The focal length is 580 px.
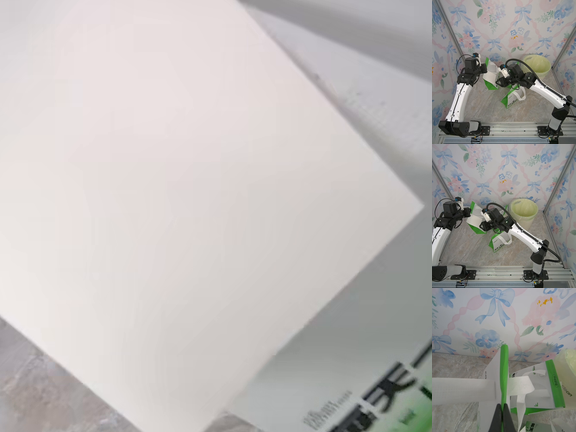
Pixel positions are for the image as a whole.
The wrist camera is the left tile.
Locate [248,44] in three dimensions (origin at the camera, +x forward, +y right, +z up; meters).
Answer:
(0.149, 0.006, 0.038)

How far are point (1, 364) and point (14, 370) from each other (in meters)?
0.017

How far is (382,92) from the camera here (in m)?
0.160

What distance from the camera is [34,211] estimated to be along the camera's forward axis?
143mm

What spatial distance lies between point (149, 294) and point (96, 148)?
39 millimetres

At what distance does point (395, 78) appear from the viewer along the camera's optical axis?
16.0cm

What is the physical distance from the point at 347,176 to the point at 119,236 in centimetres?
6.2

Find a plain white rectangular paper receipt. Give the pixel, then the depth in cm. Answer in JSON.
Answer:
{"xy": [91, 135], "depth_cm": 14.3}

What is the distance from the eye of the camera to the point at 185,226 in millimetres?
154

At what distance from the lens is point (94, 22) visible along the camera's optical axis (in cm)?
13.8

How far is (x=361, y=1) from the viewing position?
162 mm

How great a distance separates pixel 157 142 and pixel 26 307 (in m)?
0.053

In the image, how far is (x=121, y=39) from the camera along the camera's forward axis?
0.140m

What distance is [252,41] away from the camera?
14.9 centimetres

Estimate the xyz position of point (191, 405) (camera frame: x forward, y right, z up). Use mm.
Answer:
(165, -8, -52)
